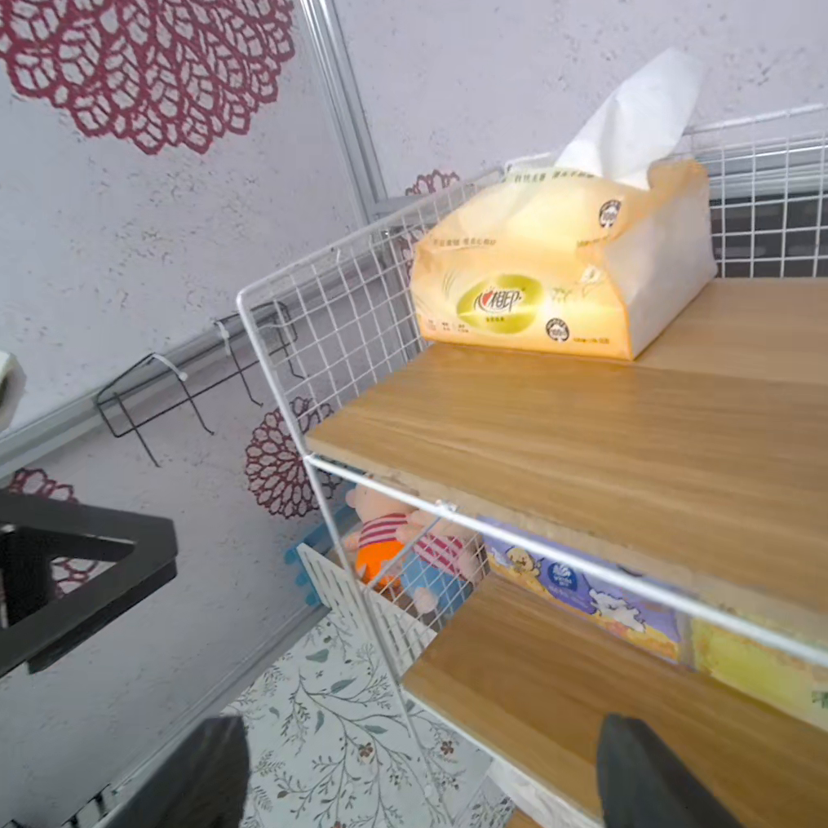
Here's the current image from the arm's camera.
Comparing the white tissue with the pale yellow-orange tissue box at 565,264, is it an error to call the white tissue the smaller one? No
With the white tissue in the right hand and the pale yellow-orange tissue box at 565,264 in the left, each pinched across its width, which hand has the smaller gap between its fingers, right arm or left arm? Right arm
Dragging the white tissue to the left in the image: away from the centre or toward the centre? Toward the centre
